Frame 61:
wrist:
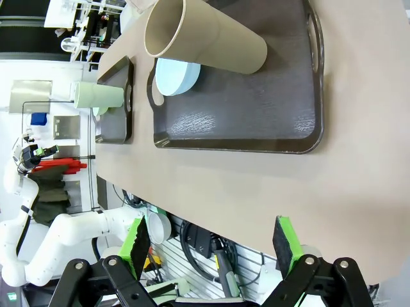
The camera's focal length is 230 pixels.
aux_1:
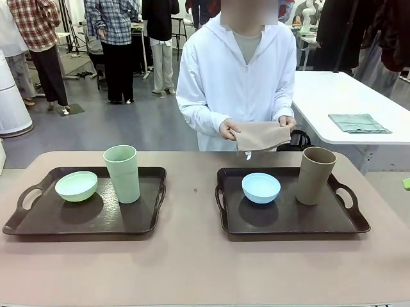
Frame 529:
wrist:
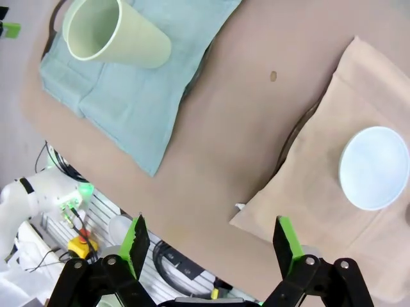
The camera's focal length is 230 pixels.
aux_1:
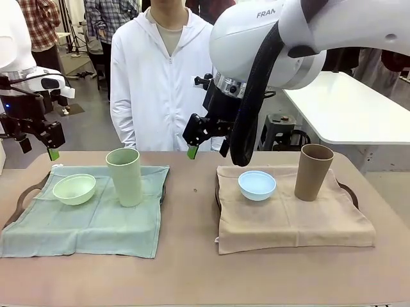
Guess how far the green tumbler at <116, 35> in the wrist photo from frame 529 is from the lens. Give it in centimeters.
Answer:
21.2 cm
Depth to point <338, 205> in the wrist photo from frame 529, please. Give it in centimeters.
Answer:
31.9 cm
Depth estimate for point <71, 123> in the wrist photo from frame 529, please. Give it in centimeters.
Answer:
45.0 cm
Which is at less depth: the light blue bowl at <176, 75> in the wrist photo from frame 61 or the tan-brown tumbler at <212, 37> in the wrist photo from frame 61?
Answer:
the tan-brown tumbler
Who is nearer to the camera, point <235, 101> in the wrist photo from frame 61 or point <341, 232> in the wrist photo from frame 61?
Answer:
point <341, 232> in the wrist photo from frame 61
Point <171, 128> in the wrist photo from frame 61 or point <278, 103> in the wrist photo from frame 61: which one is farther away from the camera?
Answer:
point <171, 128> in the wrist photo from frame 61
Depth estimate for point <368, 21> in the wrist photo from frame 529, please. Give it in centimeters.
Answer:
25.5 cm
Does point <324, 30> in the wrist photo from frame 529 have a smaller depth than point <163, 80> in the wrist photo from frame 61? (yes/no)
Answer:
yes
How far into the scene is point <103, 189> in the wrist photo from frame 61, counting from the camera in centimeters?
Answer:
387.7 cm
